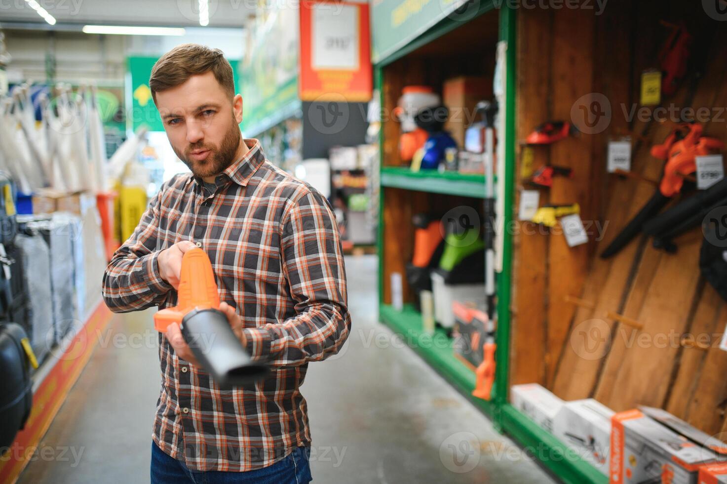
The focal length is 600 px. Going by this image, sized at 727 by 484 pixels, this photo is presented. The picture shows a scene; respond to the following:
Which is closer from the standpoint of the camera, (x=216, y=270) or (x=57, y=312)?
(x=216, y=270)

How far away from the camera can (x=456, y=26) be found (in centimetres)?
342

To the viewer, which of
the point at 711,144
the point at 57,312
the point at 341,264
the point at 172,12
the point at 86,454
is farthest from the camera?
the point at 172,12

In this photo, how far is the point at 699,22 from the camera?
266 cm

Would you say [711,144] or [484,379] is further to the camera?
[484,379]

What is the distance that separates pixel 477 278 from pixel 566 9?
196cm

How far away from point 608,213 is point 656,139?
1.38 ft

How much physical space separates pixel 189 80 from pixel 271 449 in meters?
0.76

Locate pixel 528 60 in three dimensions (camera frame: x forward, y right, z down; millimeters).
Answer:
(2828, 775, -850)

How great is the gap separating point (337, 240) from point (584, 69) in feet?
7.26

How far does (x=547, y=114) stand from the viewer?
289 cm

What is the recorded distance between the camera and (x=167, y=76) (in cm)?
115

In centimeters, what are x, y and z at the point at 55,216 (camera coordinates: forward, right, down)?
(431, -220, -18)

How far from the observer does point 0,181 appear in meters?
2.88

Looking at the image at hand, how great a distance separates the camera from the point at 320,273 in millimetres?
1162

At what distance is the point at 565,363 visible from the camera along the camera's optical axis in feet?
10.0

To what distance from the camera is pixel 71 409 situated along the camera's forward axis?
11.6 ft

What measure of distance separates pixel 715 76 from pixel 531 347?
4.82 ft

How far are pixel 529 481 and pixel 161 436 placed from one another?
1.84 metres

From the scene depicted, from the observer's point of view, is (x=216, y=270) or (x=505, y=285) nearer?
(x=216, y=270)

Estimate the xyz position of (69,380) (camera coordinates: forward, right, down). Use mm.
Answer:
(3811, -1857, 874)

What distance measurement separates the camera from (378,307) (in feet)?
17.9

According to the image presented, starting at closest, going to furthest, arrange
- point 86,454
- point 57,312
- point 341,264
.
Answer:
point 341,264 → point 86,454 → point 57,312
